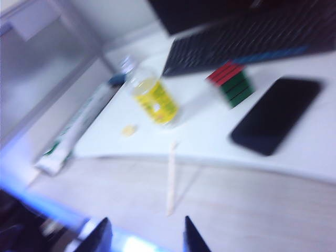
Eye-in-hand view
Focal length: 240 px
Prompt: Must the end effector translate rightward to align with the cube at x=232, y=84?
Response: Yes

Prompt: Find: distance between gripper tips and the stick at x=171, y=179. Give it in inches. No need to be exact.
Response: 16 in

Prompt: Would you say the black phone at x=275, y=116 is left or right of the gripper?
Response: Right

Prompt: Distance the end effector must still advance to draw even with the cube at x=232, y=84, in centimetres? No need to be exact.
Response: 35 cm

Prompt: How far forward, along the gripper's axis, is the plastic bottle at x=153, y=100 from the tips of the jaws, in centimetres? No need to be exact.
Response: 37 cm

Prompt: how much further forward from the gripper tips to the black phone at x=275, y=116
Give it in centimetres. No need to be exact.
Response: 27 cm

